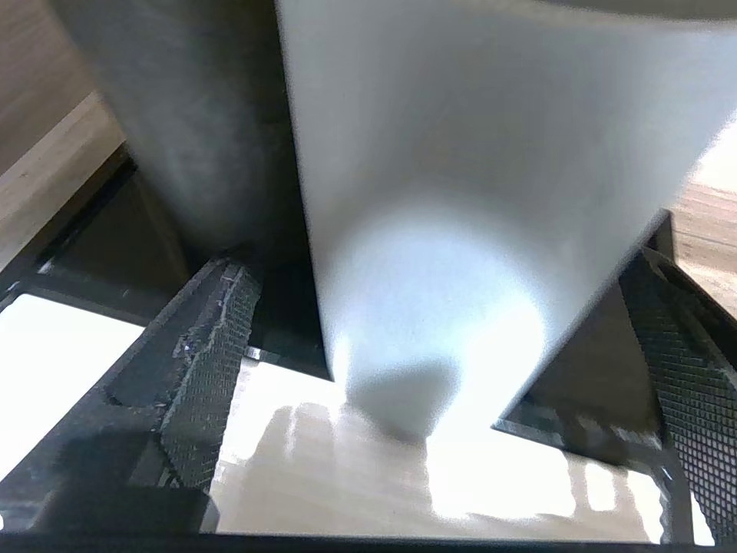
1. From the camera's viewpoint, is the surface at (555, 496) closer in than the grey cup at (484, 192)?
no
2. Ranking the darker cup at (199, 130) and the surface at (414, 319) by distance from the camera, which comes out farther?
the darker cup at (199, 130)
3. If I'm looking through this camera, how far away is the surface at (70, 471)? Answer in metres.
0.066 m
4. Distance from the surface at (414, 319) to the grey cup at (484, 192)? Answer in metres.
0.034 m
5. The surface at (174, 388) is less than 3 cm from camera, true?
no
